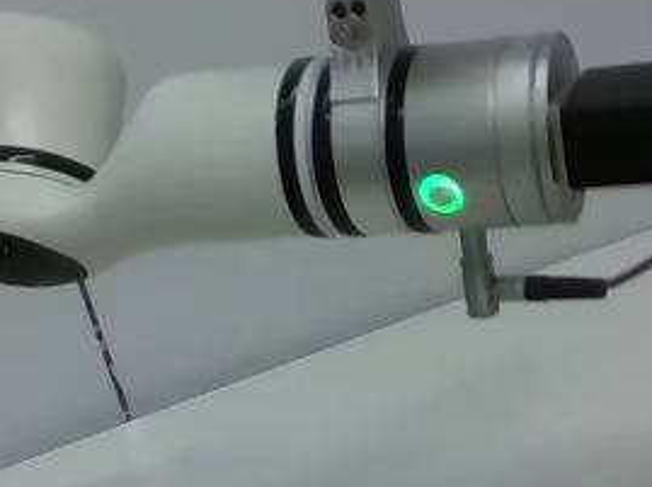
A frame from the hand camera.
Need to know the nearer one: pixel (139, 56) or pixel (466, 136).
pixel (466, 136)
Give me the range from the camera to pixel (54, 352). In cm, please. A rough figure will do.
84 cm
Ranking pixel (425, 221) and pixel (347, 413) by distance from the camera, which comes out farther?
pixel (347, 413)
Measure pixel (139, 56) to pixel (54, 352), straight line. In cm, please. A rough figure will do.
18 cm
